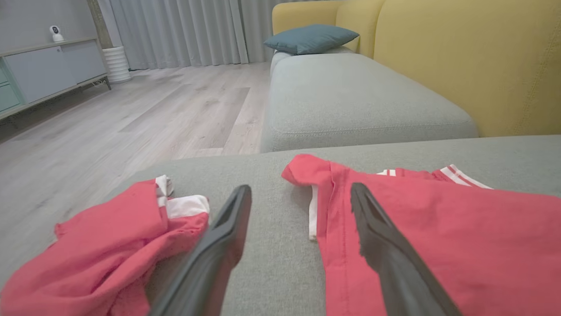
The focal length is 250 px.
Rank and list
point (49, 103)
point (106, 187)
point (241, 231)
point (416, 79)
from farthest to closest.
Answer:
point (49, 103) → point (106, 187) → point (416, 79) → point (241, 231)

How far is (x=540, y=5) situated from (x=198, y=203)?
29.77 inches

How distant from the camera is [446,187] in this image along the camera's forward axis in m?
0.24

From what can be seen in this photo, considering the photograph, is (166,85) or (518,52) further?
(166,85)

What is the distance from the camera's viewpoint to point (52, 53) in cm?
206.6

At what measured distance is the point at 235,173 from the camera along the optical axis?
1.304ft

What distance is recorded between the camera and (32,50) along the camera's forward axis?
1881 millimetres

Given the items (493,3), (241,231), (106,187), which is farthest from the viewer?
(106,187)

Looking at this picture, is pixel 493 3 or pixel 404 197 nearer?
pixel 404 197

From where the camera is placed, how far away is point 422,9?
0.94m

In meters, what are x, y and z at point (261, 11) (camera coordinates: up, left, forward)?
(1.918, 0.247, 3.376)

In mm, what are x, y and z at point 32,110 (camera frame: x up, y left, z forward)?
(420, 2177, 2296)

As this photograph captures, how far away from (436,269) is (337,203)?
9.9 centimetres

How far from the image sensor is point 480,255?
17.9 cm

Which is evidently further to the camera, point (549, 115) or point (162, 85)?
point (162, 85)

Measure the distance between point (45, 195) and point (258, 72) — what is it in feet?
7.79

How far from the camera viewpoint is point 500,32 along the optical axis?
56.5 centimetres

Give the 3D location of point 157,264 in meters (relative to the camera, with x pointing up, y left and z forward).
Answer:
(-0.105, 0.122, 0.252)

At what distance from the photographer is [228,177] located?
0.39 m

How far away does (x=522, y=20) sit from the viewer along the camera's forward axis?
50.8 centimetres

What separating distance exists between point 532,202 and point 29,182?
169.8 cm

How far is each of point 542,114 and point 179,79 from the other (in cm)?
309.7

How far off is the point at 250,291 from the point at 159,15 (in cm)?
406.6
